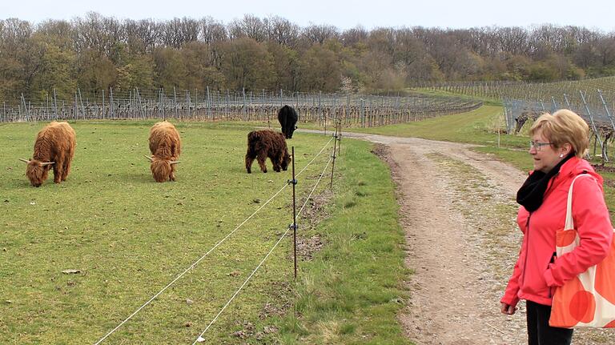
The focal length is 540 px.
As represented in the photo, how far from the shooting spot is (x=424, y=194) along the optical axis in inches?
506

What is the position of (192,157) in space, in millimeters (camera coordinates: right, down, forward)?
(-4259, -564, 20094)

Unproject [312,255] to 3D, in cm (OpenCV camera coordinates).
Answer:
(8, 125, 812)

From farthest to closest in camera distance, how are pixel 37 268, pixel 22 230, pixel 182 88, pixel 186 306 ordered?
1. pixel 182 88
2. pixel 22 230
3. pixel 37 268
4. pixel 186 306

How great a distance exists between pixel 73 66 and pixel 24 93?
325 inches

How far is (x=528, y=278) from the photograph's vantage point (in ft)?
10.6

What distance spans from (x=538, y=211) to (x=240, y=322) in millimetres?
3570

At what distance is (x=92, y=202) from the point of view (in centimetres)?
1170

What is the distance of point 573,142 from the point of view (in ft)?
10.2

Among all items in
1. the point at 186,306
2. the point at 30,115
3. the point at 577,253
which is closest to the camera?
the point at 577,253

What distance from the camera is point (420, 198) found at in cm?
1235

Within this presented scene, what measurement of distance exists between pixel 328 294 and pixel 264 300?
760mm

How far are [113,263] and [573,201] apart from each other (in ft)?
20.7

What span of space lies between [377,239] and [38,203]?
7495 millimetres

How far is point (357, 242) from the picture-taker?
845cm

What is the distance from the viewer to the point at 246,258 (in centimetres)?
794

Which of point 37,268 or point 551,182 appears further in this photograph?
point 37,268

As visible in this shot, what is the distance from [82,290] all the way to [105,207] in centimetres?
499

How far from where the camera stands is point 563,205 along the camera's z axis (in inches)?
120

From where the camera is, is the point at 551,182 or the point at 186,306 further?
the point at 186,306

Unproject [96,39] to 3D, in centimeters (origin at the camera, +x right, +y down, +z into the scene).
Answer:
(-3099, -1952, 7962)

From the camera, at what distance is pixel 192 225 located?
32.3 feet

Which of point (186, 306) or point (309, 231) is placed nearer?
point (186, 306)
